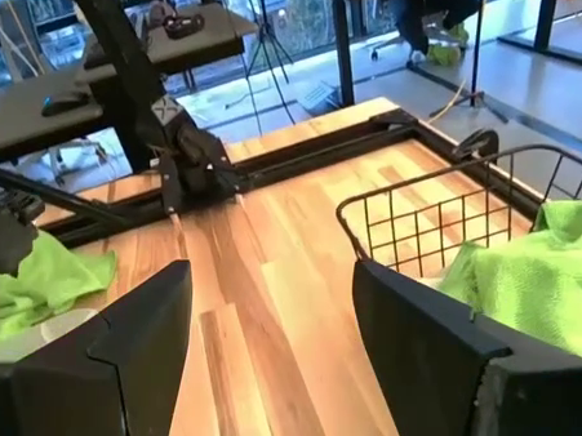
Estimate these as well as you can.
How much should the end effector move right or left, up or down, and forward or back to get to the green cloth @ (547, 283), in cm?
right 19.3 / down 8.9 / forward 14.2
